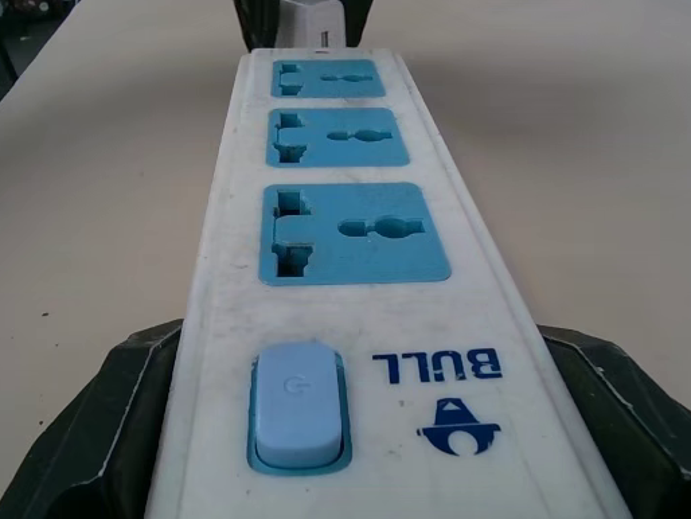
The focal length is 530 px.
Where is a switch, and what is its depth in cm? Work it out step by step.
Location: (296, 395)
Endpoints: (297, 343), (297, 468)
Size in pixels = 468 − 343 = 125 px
True size ≈ 1.6 cm
Depth = focal length × true size / size in pixels = 530 × 1.6 / 125 = 6.8 cm
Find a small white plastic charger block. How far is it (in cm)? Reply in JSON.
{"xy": [311, 16], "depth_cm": 21.6}
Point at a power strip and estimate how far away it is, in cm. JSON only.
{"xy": [371, 405], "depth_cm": 6.8}
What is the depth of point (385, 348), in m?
0.074
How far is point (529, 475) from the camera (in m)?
0.061
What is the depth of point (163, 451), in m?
0.065
